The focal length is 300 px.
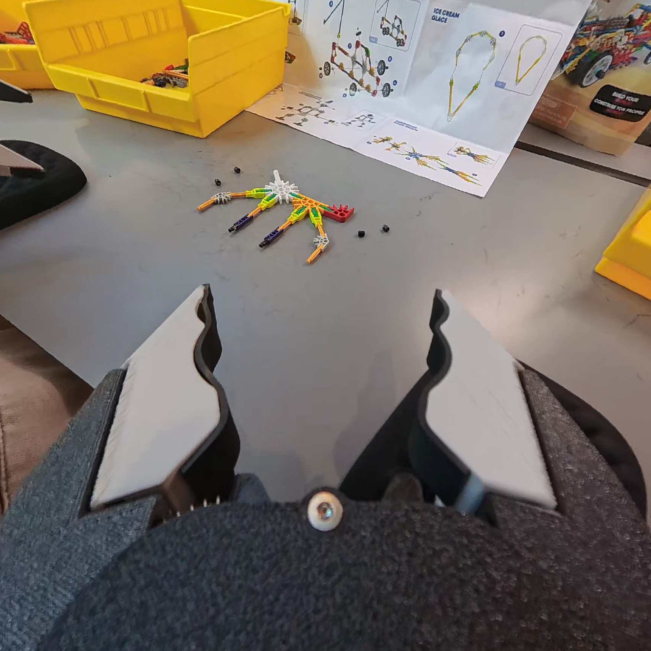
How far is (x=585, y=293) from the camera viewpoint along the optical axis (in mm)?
277

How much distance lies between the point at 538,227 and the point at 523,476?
36.5 cm

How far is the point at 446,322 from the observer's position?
0.350 ft

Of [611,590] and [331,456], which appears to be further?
[331,456]

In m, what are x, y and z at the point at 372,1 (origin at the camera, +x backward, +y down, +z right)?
(-0.425, -0.468, 0.068)

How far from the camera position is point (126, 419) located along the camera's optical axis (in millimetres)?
72

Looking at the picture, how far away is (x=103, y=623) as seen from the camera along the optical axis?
0.136ft

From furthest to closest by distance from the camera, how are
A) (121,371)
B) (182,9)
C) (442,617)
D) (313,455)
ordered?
(182,9), (313,455), (121,371), (442,617)

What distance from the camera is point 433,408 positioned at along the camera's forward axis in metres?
0.076

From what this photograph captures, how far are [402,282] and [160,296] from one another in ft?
0.652

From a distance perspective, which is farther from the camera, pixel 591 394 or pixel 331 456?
pixel 591 394

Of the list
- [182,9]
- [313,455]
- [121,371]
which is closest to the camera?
[121,371]

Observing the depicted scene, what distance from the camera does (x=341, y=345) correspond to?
0.223 meters

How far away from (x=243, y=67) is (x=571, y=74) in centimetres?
49.5

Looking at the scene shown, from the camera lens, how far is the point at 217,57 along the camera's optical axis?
356 millimetres

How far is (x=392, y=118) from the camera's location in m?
0.483

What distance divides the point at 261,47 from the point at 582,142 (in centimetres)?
52.5

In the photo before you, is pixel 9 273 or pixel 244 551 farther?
pixel 9 273

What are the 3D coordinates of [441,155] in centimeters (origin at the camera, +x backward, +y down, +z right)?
(-42.3, -24.0, 16.5)

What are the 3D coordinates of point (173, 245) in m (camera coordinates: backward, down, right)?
(-0.270, -0.072, -0.136)

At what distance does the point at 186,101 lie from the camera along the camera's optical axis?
1.126 ft

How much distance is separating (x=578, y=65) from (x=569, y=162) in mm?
150

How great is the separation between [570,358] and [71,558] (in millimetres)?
293
